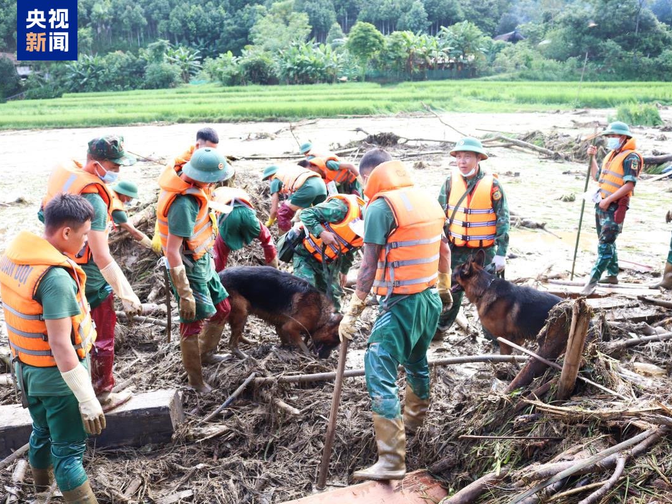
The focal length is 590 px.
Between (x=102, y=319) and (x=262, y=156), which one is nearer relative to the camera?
(x=102, y=319)

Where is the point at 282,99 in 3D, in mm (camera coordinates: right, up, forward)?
(-3252, 9236, 35898)

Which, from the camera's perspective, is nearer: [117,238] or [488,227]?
[488,227]

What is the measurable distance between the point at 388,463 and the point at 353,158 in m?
13.5

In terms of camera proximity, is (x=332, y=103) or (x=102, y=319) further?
(x=332, y=103)

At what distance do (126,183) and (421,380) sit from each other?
14.4 feet

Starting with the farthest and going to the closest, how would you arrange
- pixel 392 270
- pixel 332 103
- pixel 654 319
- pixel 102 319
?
1. pixel 332 103
2. pixel 654 319
3. pixel 102 319
4. pixel 392 270

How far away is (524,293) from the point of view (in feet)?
18.3

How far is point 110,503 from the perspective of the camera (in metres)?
4.08

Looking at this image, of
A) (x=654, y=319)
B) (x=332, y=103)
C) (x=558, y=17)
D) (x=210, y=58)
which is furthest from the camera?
(x=210, y=58)

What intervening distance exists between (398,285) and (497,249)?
8.68 feet

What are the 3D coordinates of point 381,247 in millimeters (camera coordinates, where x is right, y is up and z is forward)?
(311, 32, 4063)

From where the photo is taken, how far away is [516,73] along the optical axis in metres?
47.4

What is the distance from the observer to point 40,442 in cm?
378

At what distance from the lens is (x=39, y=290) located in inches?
127

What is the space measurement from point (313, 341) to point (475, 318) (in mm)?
2354

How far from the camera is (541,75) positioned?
150 ft

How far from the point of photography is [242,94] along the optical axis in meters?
40.8

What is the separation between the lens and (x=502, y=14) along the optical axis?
69.8 metres

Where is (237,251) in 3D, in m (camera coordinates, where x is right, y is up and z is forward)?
(-1.40, 0.00, 8.35)

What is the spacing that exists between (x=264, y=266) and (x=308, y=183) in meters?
1.15

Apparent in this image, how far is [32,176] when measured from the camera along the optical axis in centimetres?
1741

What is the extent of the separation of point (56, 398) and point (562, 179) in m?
14.6
